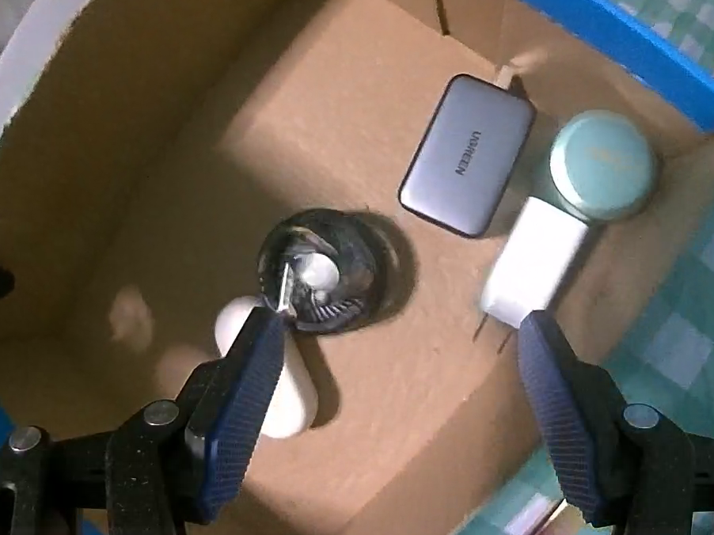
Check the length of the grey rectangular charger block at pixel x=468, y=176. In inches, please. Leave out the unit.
3

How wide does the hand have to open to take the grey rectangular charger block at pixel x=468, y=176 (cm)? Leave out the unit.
4

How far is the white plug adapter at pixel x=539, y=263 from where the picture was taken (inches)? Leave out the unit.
7

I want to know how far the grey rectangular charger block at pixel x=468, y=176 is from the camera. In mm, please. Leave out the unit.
207

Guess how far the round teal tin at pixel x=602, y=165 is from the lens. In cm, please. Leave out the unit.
17

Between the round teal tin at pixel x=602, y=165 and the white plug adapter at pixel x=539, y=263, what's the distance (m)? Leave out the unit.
0.05

